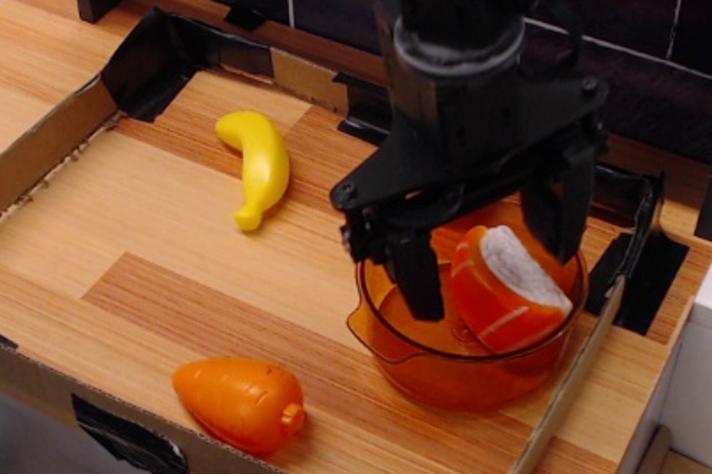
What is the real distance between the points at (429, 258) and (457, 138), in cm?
4.7
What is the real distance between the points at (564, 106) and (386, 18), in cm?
6.9
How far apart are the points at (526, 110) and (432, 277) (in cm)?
6.6
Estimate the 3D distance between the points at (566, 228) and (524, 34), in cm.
9.4
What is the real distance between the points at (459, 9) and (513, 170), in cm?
8.2
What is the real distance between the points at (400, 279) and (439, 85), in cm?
7.5
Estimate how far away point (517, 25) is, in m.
0.323
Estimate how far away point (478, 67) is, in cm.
31.2
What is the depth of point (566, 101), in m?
0.364
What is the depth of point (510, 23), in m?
0.320
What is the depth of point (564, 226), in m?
0.388
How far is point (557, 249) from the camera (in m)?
0.402
